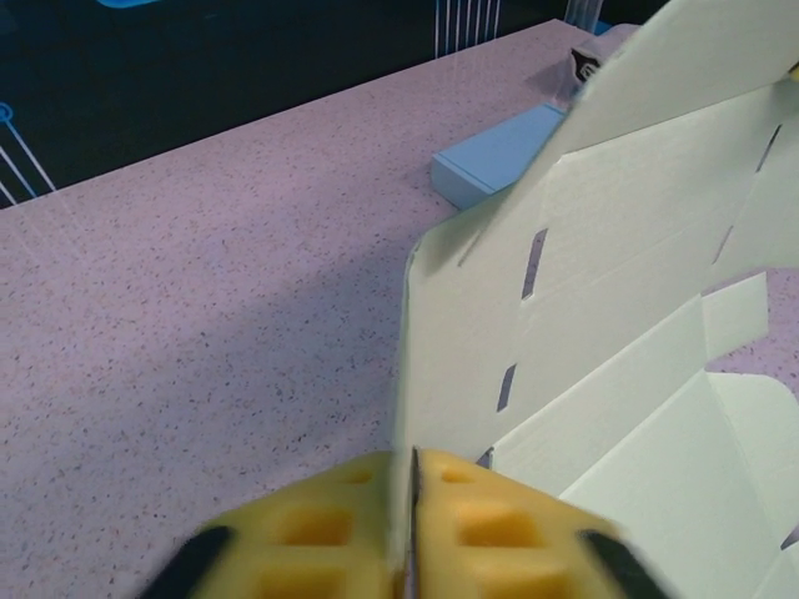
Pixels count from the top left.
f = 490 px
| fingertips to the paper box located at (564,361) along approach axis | 6.9 cm |
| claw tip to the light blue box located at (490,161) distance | 39.0 cm |
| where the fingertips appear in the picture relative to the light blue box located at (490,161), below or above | Below |
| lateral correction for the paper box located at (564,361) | Right |
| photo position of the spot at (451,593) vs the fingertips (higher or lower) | Lower |
